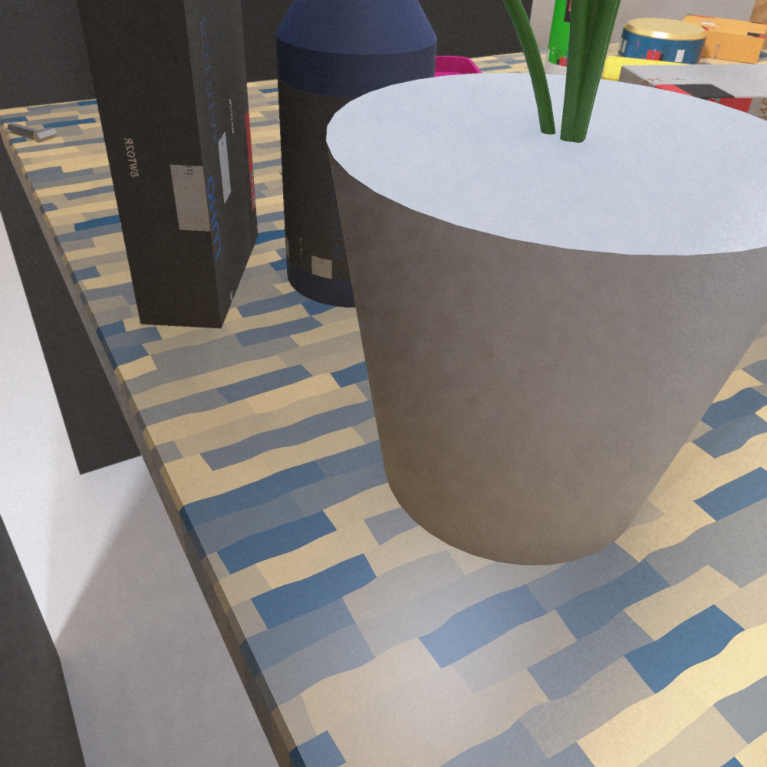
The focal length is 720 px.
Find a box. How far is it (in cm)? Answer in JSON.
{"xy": [730, 38], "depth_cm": 78.3}
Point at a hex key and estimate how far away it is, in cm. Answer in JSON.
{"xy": [32, 132], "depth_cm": 51.8}
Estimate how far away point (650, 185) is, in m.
0.173
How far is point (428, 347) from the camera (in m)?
0.183
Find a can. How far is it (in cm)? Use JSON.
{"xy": [663, 41], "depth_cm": 73.2}
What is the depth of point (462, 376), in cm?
18.2
